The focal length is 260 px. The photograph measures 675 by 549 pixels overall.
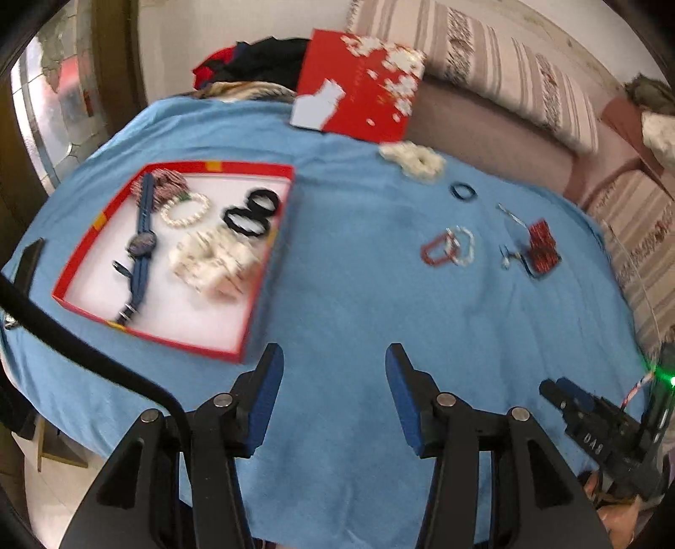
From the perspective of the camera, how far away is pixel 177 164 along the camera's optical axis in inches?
12.49

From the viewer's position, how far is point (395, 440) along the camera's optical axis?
0.184 meters

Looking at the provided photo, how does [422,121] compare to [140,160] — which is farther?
[422,121]

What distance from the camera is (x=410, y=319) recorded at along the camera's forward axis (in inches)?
10.05

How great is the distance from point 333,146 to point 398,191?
6.46 inches

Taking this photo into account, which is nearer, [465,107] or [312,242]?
[312,242]

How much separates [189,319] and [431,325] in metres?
0.240

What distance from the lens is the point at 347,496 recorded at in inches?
6.03

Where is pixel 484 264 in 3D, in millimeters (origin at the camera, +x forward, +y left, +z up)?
(320, -207, 25)

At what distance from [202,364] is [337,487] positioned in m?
0.152

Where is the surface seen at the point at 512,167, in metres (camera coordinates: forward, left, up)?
(0.517, -0.466, 0.302)

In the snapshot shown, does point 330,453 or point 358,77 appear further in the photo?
point 358,77

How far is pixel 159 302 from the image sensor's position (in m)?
0.215

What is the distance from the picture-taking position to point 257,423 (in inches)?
2.87

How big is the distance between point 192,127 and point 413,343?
600mm

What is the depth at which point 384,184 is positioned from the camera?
1.235 ft

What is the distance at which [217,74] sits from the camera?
53.3 centimetres

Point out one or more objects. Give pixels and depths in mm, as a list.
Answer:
- blue desk (359, 275): 278 mm
